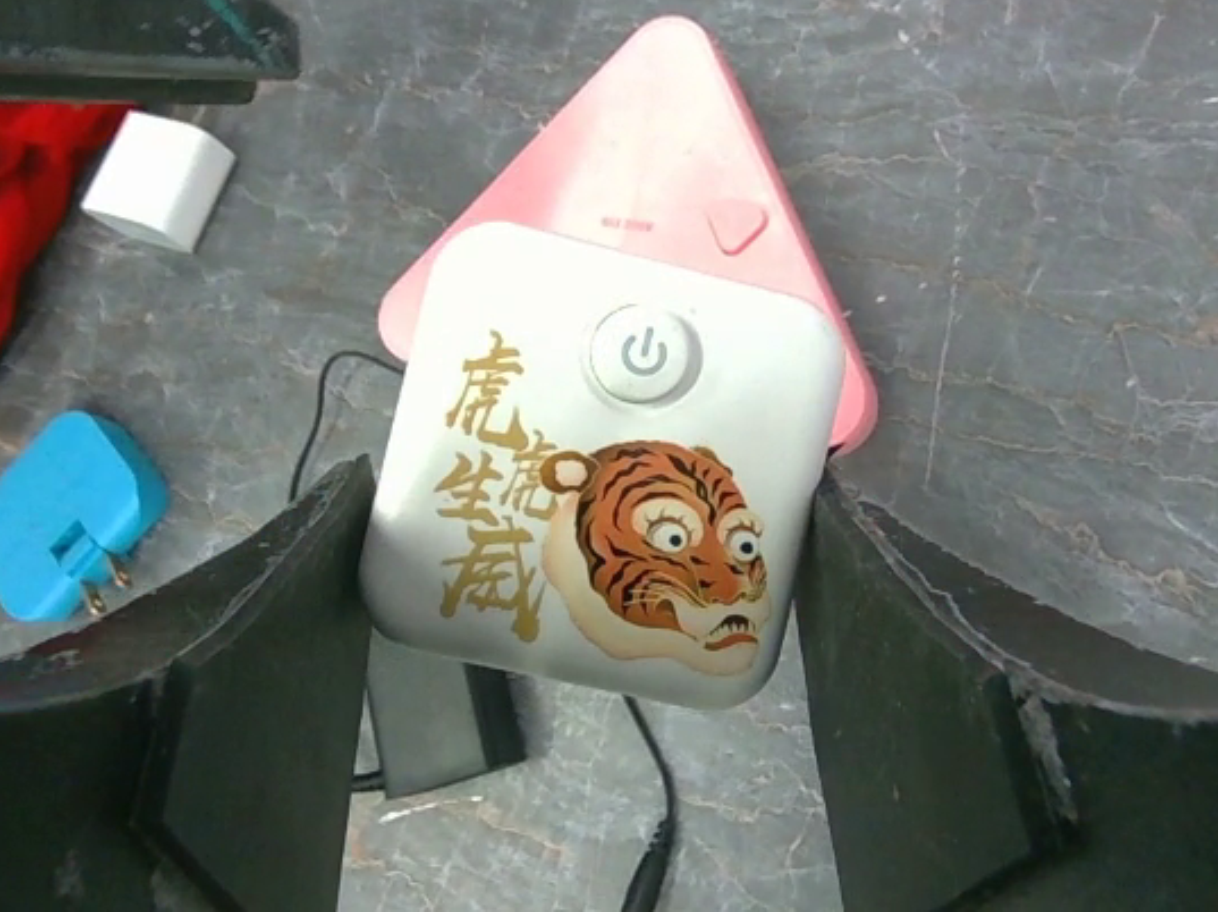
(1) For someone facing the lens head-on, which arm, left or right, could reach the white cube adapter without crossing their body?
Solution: Right
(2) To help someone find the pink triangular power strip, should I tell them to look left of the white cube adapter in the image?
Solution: No
